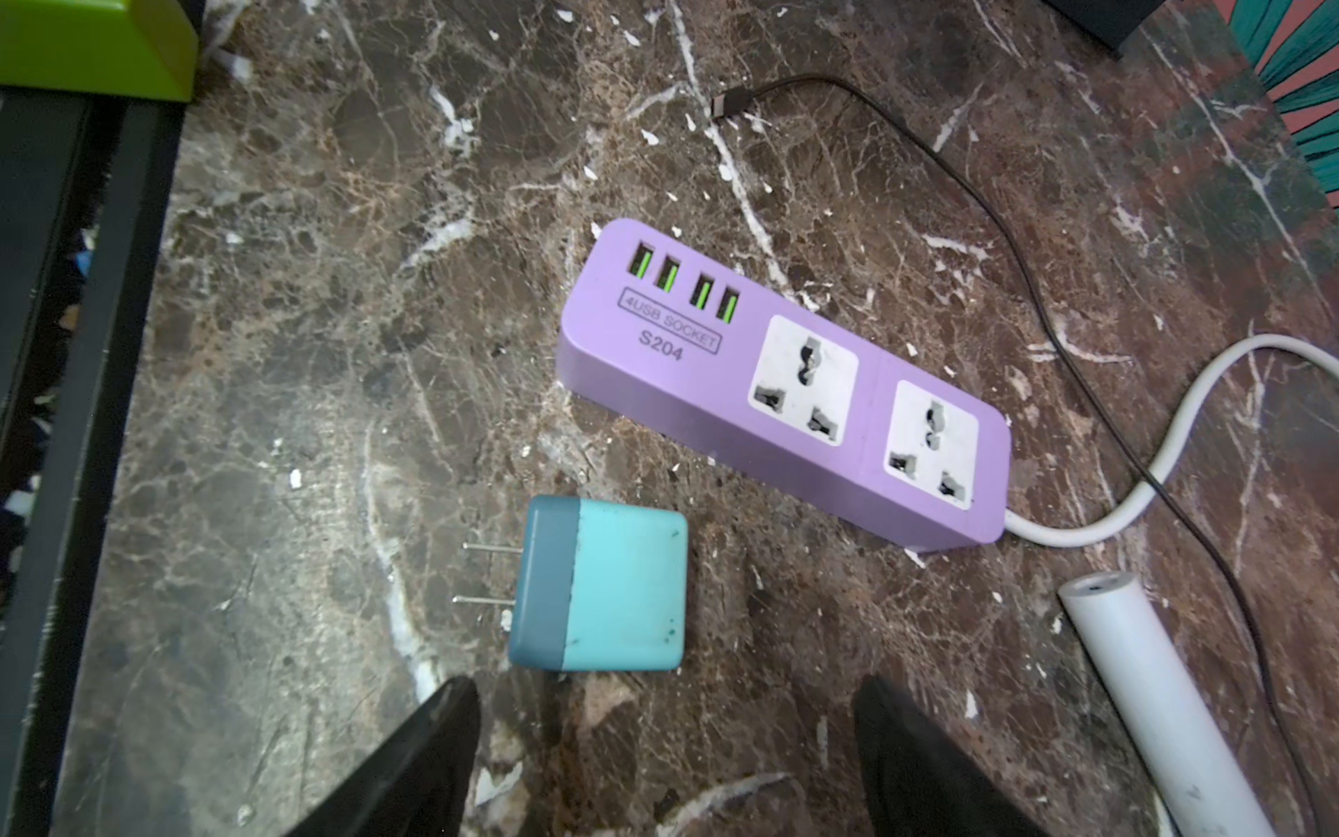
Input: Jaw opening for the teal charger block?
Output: ~0.045 m
